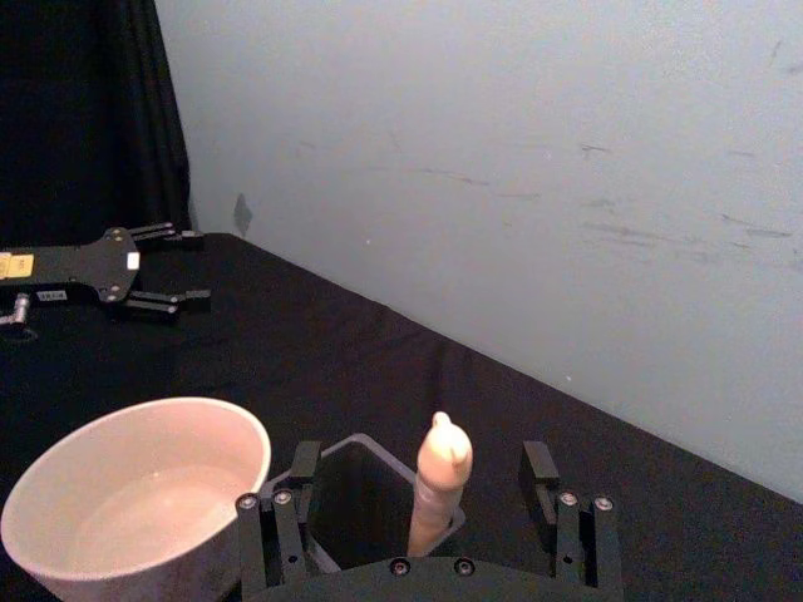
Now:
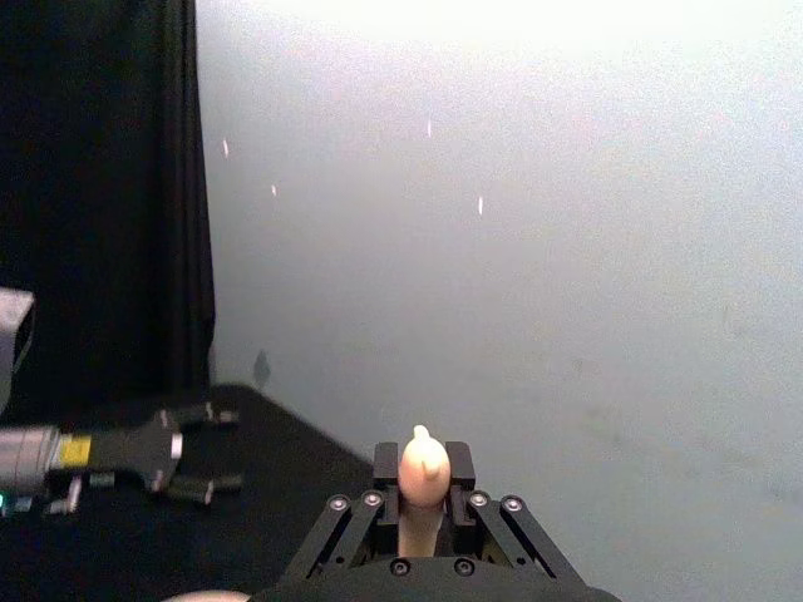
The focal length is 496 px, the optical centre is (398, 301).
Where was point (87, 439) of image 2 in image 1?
[29, 256]
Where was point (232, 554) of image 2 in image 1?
[217, 379]
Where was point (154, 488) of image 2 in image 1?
[110, 299]
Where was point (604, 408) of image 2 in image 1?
[612, 197]
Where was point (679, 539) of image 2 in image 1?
[686, 331]
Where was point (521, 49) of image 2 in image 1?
out of view
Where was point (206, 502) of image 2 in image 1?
[170, 312]
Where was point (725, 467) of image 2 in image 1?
[749, 244]
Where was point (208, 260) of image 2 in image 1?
[172, 98]
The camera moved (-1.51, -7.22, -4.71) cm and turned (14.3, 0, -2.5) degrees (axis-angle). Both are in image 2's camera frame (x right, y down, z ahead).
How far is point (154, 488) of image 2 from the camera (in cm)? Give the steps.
In image 1: (110, 299)
Lens distortion: small
Without the rotation = (110, 299) rotated by (-14.3, 0, 2.5) degrees = (100, 412)
Shift in y = 412 - 488 = -76 px
Pixels from centre = 412 - 301 = 111 px
Depth = (focal length * move down - pixels from centre * move ahead) / shift = (496 * (-7.22) - 111 * (-4.71)) / (-76) = (-3581.12 - (-522.81)) / (-76) = -3058.31 / (-76) = 40.2 cm
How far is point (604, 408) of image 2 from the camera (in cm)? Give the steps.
In image 1: (612, 197)
Lens distortion: small
Without the rotation = (612, 197) rotated by (-14.3, 0, 2.5) degrees = (610, 331)
Shift in y = 331 - 408 = -77 px
Pixels from centre = 331 - 301 = 30 px
Depth = (focal length * move down - pixels from centre * move ahead) / shift = (496 * (-7.22) - 30 * (-4.71)) / (-77) = (-3581.12 - (-141.3)) / (-77) = -3439.82 / (-77) = 44.7 cm
